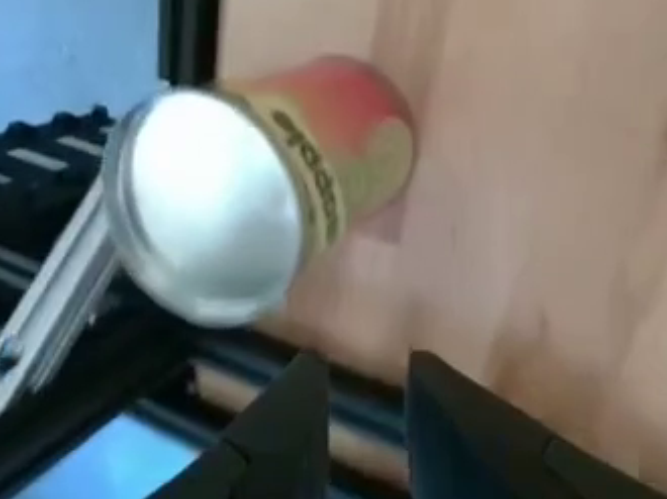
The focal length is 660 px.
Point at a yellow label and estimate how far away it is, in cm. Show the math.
Pixel: (277, 112)
Opposite edges: (273, 95), (334, 241)
Size in the image = √((334 - 273)² + (241 - 95)²) = 158 px
True size ≈ 4.4 cm
Depth = focal length × true size / size in the image = 660 × 4.4 / 158 = 18.4 cm
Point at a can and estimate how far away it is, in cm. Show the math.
Pixel: (249, 164)
Opposite edges: (241, 81), (286, 294)
Size in the image = √((286 - 241)² + (294 - 81)²) = 218 px
True size ≈ 5.9 cm
Depth = focal length × true size / size in the image = 660 × 5.9 / 218 = 17.9 cm
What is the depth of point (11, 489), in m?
0.232
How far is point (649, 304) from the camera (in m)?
0.229
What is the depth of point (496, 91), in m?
0.229
